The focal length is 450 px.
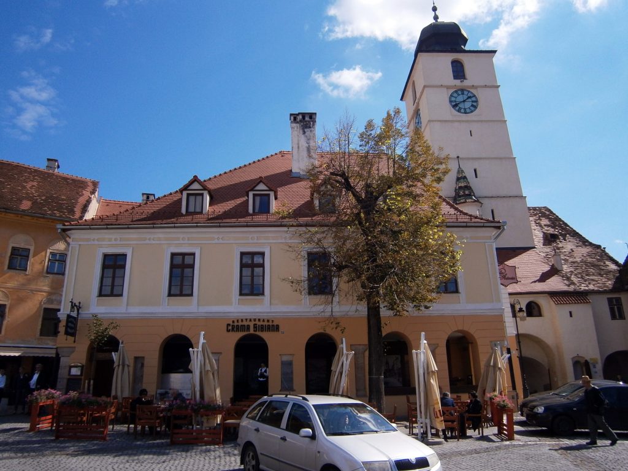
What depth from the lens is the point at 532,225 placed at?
118 feet

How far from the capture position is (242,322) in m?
18.6

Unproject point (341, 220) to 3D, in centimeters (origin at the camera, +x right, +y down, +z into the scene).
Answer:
(94, -52, 1538)

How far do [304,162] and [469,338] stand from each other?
11.9 meters

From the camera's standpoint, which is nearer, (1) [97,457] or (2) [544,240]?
(1) [97,457]

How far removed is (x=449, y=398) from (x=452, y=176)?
25.7m

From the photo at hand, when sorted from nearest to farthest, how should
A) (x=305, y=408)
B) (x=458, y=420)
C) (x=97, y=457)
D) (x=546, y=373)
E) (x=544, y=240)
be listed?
(x=305, y=408), (x=97, y=457), (x=458, y=420), (x=546, y=373), (x=544, y=240)

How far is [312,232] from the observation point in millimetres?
15898

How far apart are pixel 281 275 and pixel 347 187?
5.62 m

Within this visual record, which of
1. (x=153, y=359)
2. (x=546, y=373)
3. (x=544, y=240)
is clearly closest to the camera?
(x=153, y=359)

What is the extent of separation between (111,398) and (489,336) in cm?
1496

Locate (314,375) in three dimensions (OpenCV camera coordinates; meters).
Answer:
(0.04, 6.61, 21.02)

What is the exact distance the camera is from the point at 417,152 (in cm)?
1563

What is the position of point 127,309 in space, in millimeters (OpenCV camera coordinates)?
(-7798, 3096, 18672)

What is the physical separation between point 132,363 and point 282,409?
1217 cm

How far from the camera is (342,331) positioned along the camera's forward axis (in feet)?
56.3

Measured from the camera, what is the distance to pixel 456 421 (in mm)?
12797

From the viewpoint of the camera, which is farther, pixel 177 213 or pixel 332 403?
pixel 177 213

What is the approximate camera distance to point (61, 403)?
13.0m

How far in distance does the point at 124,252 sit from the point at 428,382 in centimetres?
1393

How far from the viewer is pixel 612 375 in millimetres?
29016

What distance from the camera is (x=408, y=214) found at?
14.9 m

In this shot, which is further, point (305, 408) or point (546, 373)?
point (546, 373)
